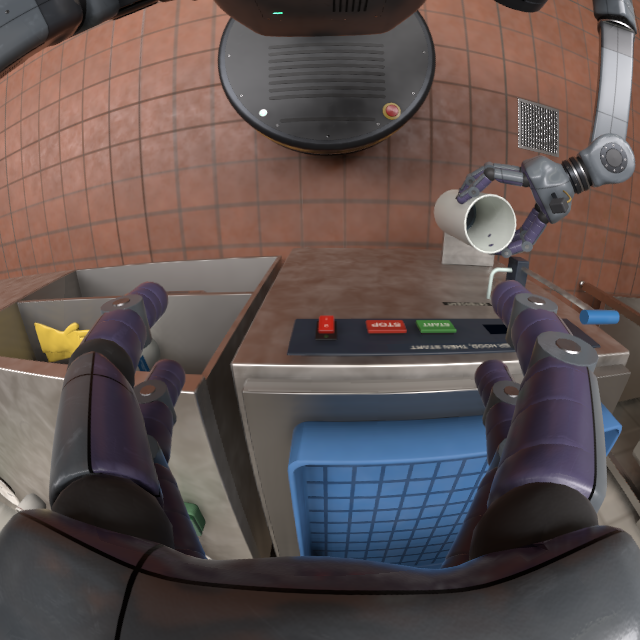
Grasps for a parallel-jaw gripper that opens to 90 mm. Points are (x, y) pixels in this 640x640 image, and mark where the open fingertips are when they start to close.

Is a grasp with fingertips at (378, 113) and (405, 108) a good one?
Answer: Yes

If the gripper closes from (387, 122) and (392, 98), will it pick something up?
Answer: Yes

